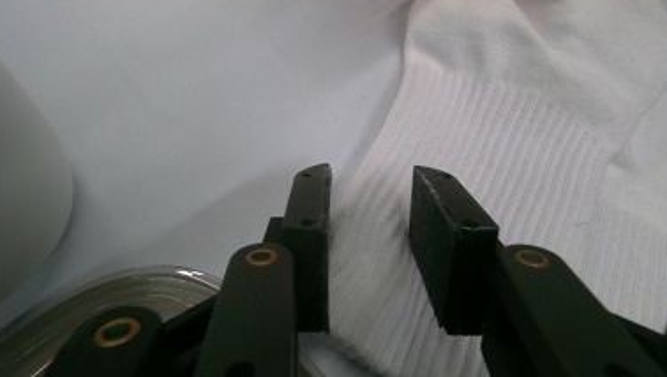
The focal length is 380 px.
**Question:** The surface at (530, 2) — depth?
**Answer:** Close to 14.9 cm.

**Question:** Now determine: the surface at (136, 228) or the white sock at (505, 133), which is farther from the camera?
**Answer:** Probably the white sock at (505, 133).

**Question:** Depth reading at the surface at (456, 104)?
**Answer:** Maybe 13.4 cm.

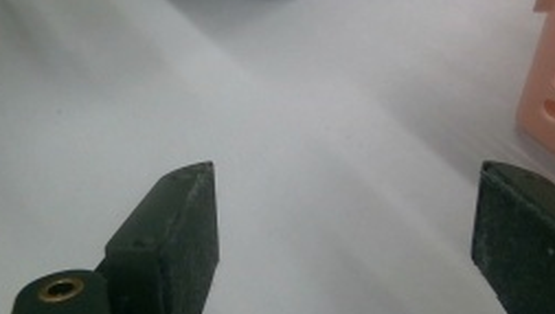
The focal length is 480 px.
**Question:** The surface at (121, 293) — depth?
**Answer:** Close to 7.0 cm.

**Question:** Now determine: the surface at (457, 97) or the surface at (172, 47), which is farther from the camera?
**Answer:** Probably the surface at (172, 47).

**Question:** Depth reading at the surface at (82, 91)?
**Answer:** Maybe 22.9 cm.

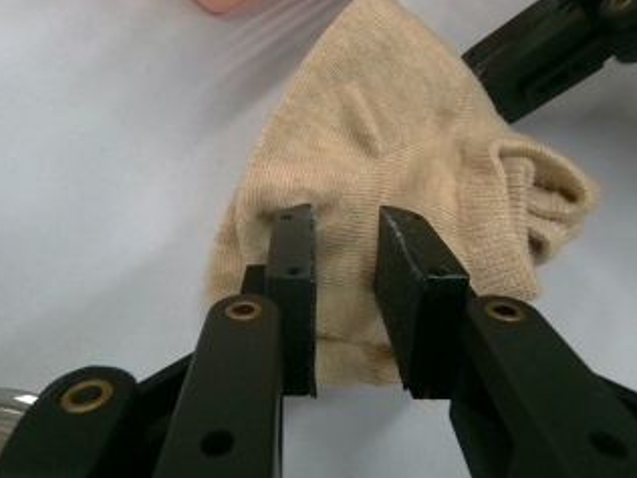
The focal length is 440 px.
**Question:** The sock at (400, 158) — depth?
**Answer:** Close to 10.2 cm.

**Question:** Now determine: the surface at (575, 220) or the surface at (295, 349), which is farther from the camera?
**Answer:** Probably the surface at (575, 220).

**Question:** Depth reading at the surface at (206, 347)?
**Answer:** Maybe 6.0 cm.

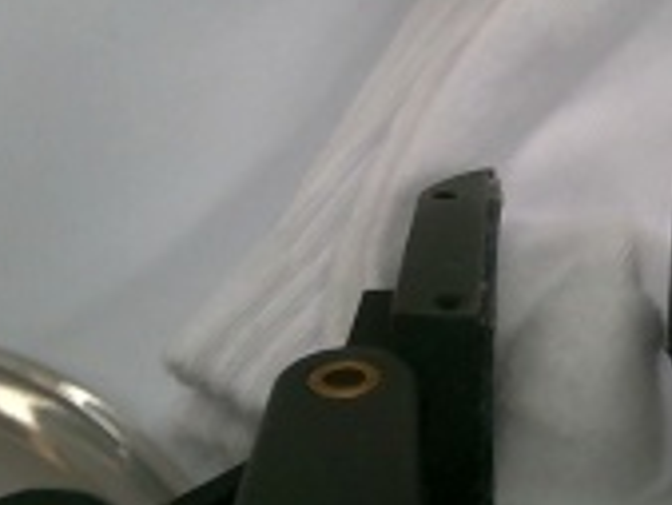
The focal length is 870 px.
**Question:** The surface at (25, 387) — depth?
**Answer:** Close to 11.2 cm.

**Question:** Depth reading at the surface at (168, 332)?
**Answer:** Maybe 11.5 cm.

